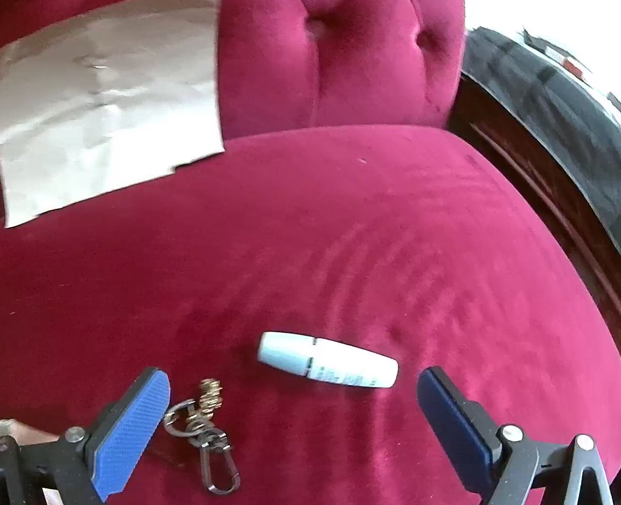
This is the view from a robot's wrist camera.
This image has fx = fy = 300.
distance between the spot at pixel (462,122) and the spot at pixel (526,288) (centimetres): 55
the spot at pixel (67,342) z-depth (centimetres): 18
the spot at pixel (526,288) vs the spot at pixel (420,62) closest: spot at pixel (526,288)
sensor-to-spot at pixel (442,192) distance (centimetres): 32
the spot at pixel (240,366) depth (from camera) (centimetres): 19
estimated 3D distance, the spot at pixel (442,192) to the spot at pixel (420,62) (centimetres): 24
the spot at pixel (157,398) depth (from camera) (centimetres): 9
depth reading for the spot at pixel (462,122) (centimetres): 64
